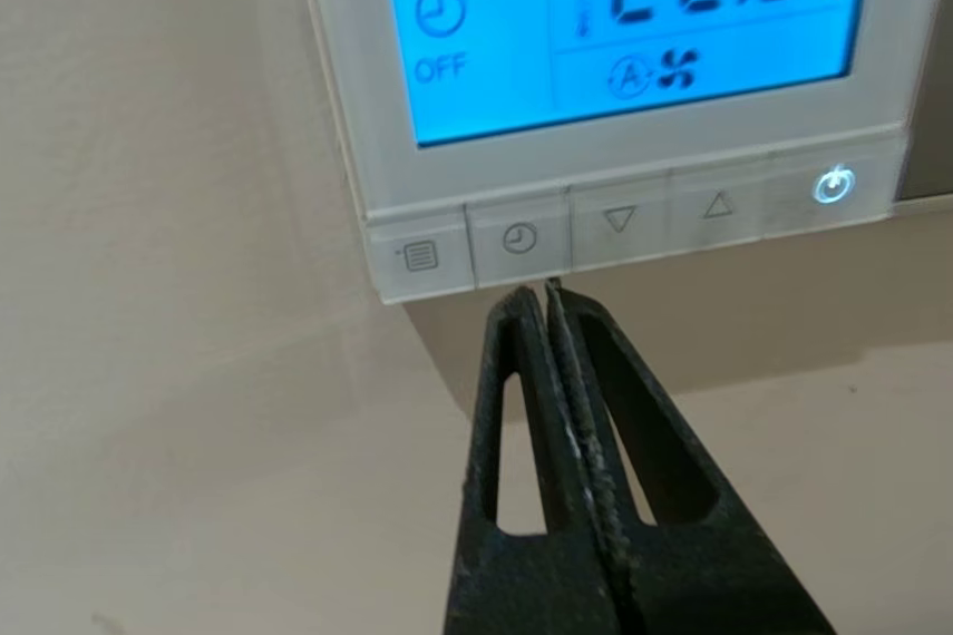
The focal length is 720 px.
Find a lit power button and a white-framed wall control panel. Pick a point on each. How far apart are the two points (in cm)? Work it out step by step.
Lit power button: at (834, 187), depth ~ 10.9 cm
White-framed wall control panel: at (625, 159), depth ~ 10.3 cm
Gap in the image plane ~ 3.3 cm
Depth gap = 10.9 - 10.3 = 0.6 cm
Total distance = sqrt(gap in the image plane**2 + depth gap**2) = sqrt(3.3**2 + 0.6**2) = 3.4 cm
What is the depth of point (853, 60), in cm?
9.8
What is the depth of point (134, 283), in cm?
12.6
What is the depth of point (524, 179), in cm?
10.4
